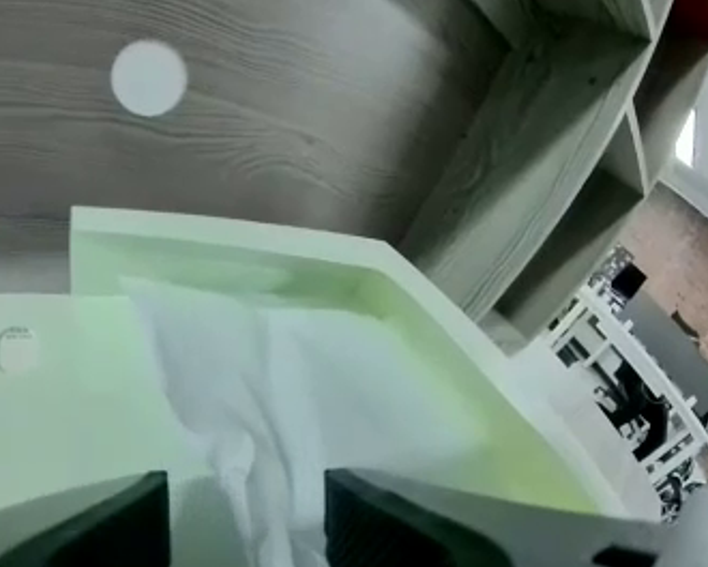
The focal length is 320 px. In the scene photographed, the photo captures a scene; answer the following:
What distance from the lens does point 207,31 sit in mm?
173

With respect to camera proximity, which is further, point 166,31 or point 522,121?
point 522,121

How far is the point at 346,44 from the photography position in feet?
0.76

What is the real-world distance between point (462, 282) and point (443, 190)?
0.341ft

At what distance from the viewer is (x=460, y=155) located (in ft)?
1.16

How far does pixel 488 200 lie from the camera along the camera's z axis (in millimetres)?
327

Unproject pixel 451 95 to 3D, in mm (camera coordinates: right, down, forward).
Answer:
(104, -184, 313)

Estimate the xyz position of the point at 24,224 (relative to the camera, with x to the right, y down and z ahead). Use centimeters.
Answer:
(-23.8, -5.4, 16.0)

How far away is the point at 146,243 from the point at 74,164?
116 millimetres

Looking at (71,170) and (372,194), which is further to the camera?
(372,194)

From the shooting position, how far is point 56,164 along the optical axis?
158 mm

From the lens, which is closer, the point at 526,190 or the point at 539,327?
the point at 526,190

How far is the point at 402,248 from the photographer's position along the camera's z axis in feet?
1.32

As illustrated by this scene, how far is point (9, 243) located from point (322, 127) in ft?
0.90

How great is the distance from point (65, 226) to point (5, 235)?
0.05 m

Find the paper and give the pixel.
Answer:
[247, 400]

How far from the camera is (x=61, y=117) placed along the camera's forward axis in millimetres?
145

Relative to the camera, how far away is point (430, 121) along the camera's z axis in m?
0.32
